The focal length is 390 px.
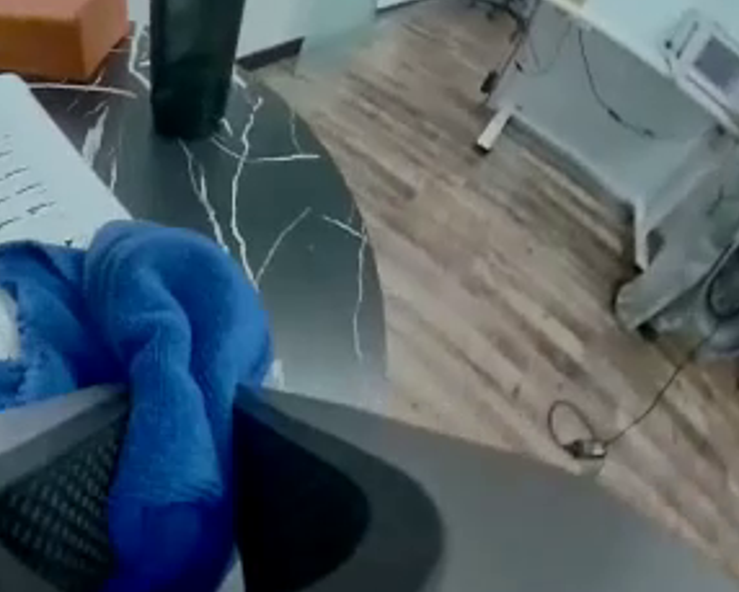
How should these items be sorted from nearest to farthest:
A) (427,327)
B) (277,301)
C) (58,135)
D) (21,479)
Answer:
(21,479)
(58,135)
(277,301)
(427,327)

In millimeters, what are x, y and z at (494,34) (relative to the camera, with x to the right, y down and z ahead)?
(1396, -2352, 3464)

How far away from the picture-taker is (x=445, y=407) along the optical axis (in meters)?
1.17

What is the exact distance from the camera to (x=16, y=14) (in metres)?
0.20

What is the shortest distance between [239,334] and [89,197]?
110mm

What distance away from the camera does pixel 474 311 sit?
4.577ft

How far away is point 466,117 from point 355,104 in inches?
27.62

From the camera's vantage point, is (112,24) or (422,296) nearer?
(112,24)

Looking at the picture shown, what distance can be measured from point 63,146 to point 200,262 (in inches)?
5.17

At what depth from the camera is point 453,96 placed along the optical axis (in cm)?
226.2

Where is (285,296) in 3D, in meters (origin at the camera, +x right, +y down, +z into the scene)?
(-0.054, 0.001, 0.263)

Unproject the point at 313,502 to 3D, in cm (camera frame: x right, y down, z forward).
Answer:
(-0.9, 4.2, 8.0)

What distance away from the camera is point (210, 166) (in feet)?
0.96

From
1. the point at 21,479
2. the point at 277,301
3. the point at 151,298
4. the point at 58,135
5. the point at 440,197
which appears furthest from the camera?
the point at 440,197

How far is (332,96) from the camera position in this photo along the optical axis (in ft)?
5.91

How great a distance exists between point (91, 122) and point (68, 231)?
0.711 ft

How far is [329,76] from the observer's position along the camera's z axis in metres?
1.91

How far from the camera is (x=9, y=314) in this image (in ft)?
0.35

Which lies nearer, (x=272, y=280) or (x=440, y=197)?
(x=272, y=280)

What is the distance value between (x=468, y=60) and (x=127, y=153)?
3.10m

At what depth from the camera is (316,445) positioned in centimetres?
8.0

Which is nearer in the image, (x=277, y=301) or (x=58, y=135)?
(x=58, y=135)

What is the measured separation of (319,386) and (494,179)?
1.86 m
